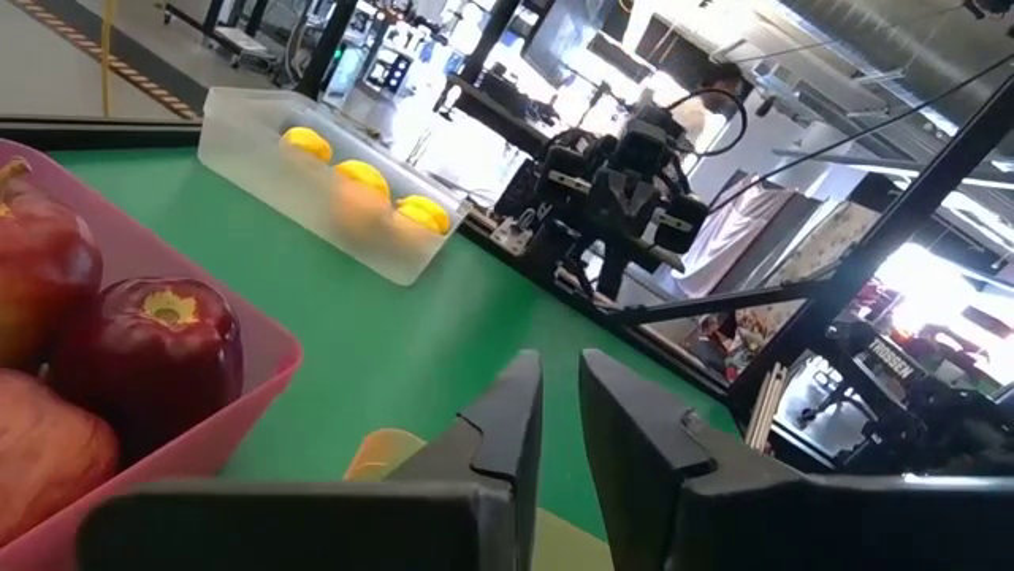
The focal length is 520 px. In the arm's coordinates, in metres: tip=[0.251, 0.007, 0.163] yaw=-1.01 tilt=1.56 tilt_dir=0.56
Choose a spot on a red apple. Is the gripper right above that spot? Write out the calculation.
Red apple: at (146, 365)
Where the gripper would land: below the picture
Error right in the picture ≈ -0.103 m
Error up in the picture ≈ 0.068 m
Picture right, in the arm's axes = (cos(yaw), sin(yaw)) = (cos(-1.01), sin(-1.01)) = (0.532, -0.847)
Picture up, in the arm's axes = (-sin(yaw), cos(yaw)) = (0.847, 0.532)
Move = error right × picture right + error up × picture up = -0.103 × (0.532, -0.847) + 0.068 × (0.847, 0.532) = (0.003, 0.123) m
Goal = tip + move = (0.251, 0.007) + (0.003, 0.123) = (0.254, 0.130) m
Distance to move = √(0.003² + 0.123²) = 0.123 m
Lined up (within 0.02 m)? 0.123 ≥ 0.02, so no
